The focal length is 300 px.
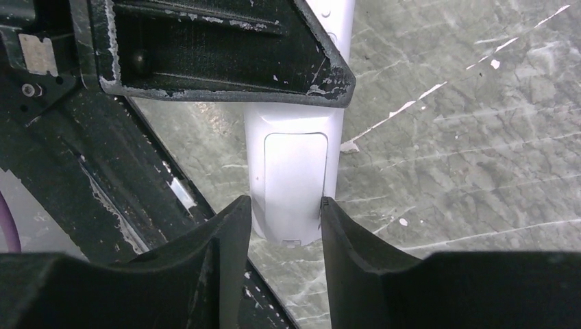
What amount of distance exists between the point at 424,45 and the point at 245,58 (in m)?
0.177

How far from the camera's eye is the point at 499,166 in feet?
0.790

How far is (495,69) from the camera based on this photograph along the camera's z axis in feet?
0.738

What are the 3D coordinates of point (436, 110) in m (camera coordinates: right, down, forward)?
(0.111, -0.041, 0.233)

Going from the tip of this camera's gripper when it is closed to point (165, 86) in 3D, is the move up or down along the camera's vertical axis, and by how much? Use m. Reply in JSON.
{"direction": "up", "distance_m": 0.043}

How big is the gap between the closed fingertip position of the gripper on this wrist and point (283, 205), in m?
0.007

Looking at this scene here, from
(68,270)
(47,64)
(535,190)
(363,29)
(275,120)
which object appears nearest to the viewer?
(68,270)

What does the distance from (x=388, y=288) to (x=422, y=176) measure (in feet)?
0.719

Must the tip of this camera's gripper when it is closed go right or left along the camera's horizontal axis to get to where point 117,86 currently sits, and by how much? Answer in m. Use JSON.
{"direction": "left", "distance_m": 0.045}

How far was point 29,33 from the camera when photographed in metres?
0.071

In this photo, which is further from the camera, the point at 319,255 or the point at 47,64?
the point at 319,255

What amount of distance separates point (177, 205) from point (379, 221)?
6.96 inches

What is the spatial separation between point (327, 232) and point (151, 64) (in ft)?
0.271

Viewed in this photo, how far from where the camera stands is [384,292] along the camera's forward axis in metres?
0.047

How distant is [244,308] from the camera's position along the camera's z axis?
0.279 m

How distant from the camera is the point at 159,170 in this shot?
0.254 meters

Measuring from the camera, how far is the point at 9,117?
245 mm

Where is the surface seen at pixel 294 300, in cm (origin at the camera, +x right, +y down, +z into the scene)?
(-0.2, 12.8, 27.7)

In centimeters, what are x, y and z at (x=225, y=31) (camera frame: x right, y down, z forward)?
(-2.2, -4.2, 9.4)

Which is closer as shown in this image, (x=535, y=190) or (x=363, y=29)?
(x=363, y=29)

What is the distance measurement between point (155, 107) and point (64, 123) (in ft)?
0.261

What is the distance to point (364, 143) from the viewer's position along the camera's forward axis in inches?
9.52

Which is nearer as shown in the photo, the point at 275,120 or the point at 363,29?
the point at 275,120

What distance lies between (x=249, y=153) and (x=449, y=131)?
0.176 meters

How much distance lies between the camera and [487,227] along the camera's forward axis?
0.252 metres

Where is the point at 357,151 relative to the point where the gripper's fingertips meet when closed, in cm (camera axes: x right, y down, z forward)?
(5.6, -2.8, 9.4)

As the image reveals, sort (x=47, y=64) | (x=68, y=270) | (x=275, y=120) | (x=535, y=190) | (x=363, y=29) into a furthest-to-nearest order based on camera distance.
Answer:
1. (x=535, y=190)
2. (x=363, y=29)
3. (x=275, y=120)
4. (x=47, y=64)
5. (x=68, y=270)
